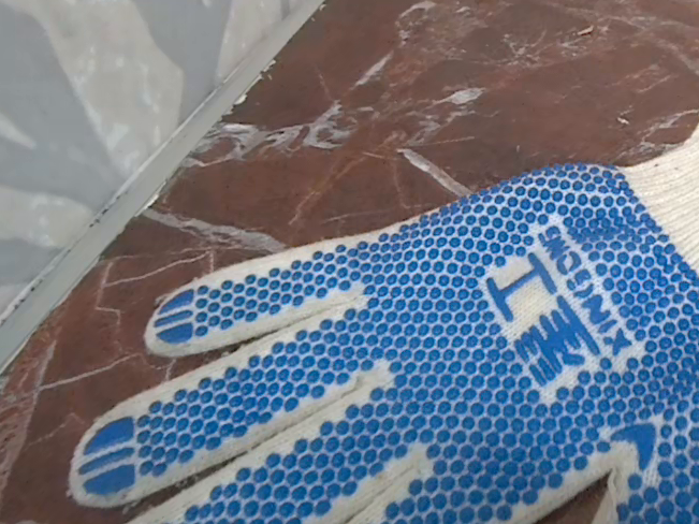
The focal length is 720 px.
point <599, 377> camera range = 7.4 inches
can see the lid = No
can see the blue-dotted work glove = Yes
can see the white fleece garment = No
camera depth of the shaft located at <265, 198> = Can't see any shaft
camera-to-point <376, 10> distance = 12.9 inches
